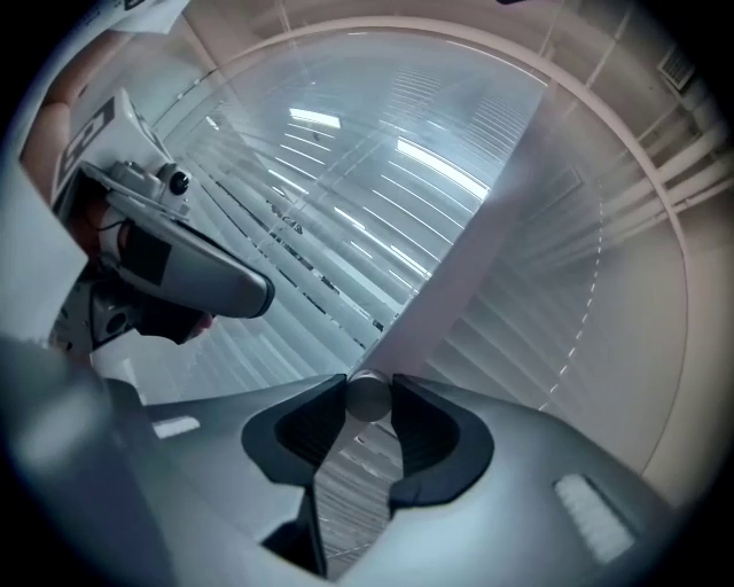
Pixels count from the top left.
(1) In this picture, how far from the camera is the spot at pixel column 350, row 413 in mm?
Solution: 106
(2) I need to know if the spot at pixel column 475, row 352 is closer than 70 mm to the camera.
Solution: no
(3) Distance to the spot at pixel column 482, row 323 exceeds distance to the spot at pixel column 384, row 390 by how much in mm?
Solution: 26
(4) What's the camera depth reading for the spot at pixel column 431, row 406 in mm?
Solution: 69
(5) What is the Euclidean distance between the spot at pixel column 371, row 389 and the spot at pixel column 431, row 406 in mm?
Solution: 48
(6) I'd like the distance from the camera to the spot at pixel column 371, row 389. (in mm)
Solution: 106
